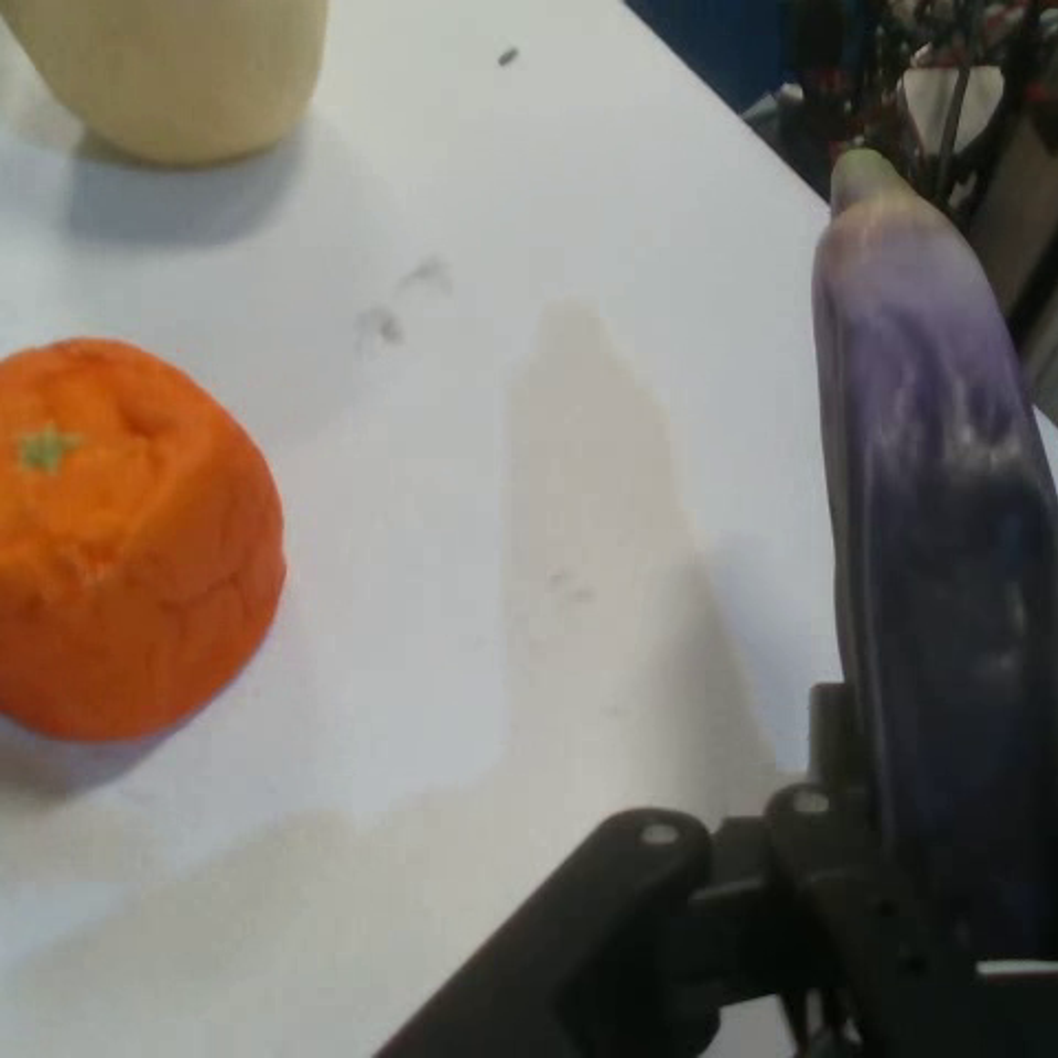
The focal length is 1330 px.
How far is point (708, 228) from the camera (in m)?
0.349
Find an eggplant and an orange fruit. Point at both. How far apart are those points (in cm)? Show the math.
Eggplant: pixel (951, 640), depth ~ 15.4 cm
Orange fruit: pixel (124, 538), depth ~ 21.1 cm
Difference in the image plane ~ 12.0 cm
Depth difference = 21.1 - 15.4 = 5.7 cm
Distance = sqrt(difference in the image plane**2 + depth difference**2) = sqrt(12.0**2 + 5.7**2) = 13.3 cm
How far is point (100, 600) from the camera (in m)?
0.211
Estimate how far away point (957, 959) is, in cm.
10.5
